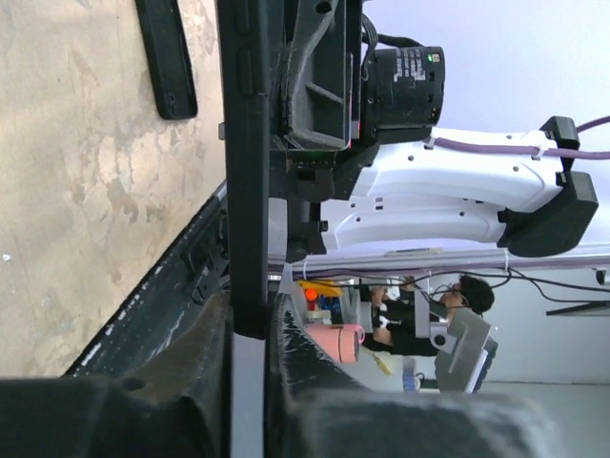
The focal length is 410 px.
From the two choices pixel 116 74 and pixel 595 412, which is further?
pixel 595 412

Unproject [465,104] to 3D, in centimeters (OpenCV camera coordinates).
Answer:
(25.8, -20.1, 68.1)

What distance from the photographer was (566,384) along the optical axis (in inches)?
123.63

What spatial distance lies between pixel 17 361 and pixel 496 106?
0.708 meters

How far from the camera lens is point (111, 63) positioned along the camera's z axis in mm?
360

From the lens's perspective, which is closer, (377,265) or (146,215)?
(146,215)

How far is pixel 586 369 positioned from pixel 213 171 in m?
3.458

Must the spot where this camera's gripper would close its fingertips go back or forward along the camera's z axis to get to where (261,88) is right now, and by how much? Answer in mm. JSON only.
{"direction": "back", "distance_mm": 53}

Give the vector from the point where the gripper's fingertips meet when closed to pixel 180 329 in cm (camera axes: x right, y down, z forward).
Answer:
(-11.5, 8.1, 28.0)

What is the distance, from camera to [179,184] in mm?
465

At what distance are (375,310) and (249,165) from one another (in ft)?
4.864

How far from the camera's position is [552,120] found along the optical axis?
1.297 feet

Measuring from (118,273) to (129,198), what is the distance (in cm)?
7.1

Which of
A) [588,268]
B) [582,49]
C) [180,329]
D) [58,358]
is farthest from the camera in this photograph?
[588,268]

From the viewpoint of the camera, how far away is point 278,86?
5.90 inches

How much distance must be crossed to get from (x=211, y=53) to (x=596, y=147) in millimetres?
628

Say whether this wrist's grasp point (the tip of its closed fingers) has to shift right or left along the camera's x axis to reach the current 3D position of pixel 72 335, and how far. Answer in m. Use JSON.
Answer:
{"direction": "left", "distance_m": 0.158}

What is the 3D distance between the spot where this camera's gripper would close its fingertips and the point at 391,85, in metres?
0.201

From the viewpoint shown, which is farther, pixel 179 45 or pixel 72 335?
pixel 179 45

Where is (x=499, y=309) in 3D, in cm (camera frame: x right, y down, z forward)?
(133.1, 55.3, 289.0)

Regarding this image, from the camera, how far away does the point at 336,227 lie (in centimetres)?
47.2

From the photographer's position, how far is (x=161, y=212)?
0.425 meters

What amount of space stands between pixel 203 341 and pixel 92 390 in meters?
0.064

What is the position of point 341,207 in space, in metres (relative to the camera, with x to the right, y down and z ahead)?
(0.041, -0.024, 0.470)

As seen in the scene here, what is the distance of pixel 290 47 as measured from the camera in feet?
0.541

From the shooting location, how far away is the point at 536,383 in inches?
125.22

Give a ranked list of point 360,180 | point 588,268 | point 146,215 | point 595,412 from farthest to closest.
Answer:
point 595,412
point 588,268
point 146,215
point 360,180
